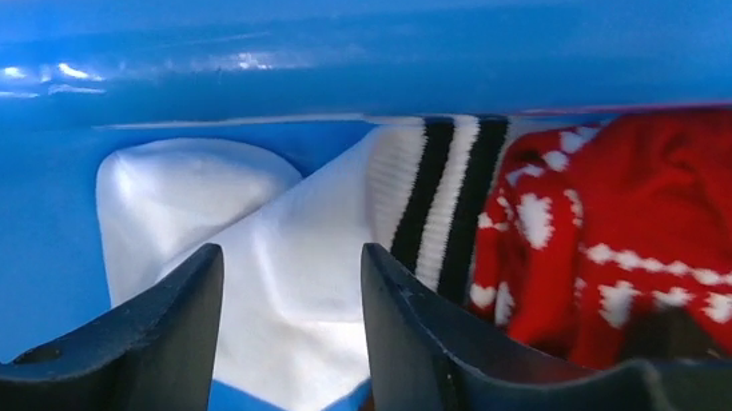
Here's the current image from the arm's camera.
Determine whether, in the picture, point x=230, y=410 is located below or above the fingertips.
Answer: below
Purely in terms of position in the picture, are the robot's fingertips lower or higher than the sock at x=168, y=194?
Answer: lower
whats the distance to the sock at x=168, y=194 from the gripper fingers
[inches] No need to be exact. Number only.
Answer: 2
